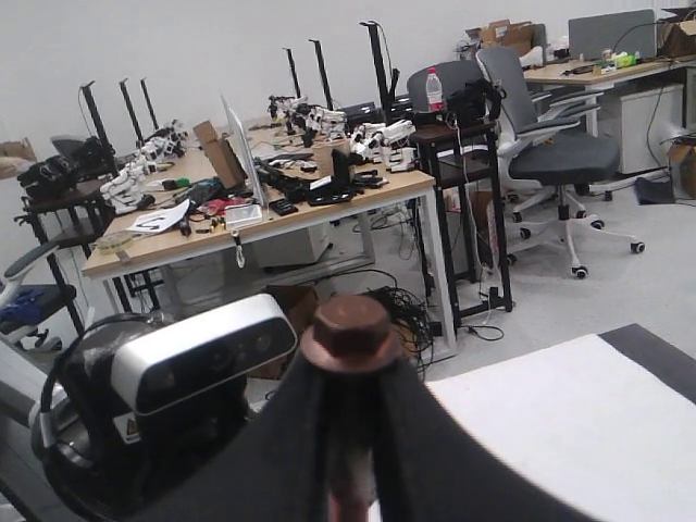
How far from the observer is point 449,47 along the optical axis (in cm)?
465.9

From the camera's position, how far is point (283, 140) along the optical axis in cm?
324.1

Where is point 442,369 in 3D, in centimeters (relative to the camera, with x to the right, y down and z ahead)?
(35.4, 51.0, 204.2)

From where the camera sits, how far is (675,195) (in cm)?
312.4

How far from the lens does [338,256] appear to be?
3.22 m

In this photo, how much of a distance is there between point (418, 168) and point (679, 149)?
194.3 cm

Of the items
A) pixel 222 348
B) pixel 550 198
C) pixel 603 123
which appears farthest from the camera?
pixel 603 123

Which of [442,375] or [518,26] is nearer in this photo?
[442,375]

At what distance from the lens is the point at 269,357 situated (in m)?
0.25

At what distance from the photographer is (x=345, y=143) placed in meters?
2.06

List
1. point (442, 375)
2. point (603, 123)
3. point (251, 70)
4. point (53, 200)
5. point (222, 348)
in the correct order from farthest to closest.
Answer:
point (251, 70) → point (603, 123) → point (53, 200) → point (442, 375) → point (222, 348)

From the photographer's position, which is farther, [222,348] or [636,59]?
[636,59]

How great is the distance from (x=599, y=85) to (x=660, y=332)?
1.77 m

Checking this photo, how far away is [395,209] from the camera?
141.70 inches

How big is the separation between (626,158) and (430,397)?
381.3 cm

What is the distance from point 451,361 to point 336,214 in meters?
0.76

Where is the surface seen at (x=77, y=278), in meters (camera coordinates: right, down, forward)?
(-1.285, 0.205, 2.544)

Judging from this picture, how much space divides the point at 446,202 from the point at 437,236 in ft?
1.96

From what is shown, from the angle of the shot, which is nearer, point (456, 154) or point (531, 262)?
point (456, 154)

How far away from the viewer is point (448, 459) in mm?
74

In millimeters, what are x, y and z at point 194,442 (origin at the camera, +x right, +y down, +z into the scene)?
(-73, 97, 253)

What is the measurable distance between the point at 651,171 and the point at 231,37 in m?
3.06

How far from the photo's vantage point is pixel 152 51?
152.20 inches
